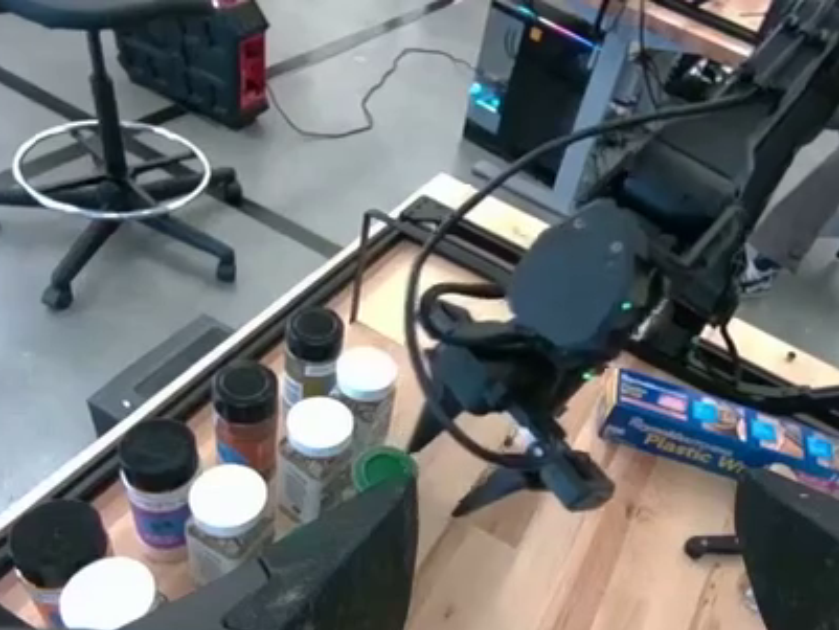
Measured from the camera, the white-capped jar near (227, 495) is 410mm away.
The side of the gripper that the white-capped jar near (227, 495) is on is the left.
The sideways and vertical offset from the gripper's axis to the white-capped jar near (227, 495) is 182mm to the left and 149mm down.
